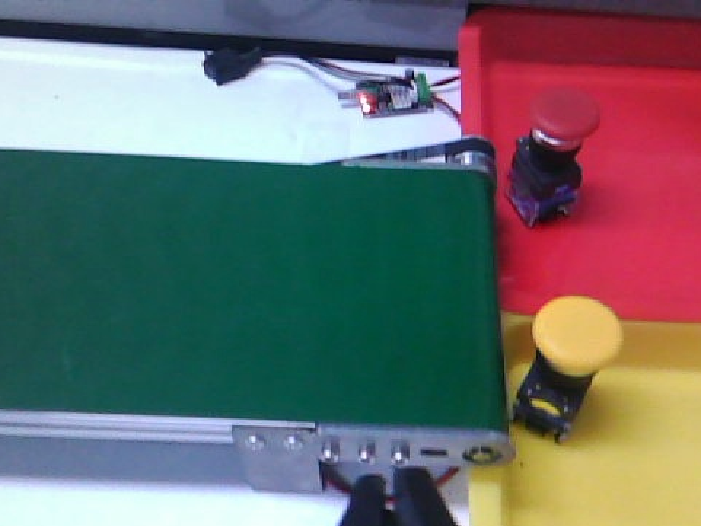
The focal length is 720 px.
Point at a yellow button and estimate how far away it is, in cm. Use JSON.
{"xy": [576, 331], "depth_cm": 30.4}
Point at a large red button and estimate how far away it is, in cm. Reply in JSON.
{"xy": [567, 115], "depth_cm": 37.4}
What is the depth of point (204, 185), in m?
0.353
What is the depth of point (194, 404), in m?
0.290
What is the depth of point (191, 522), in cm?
33.5
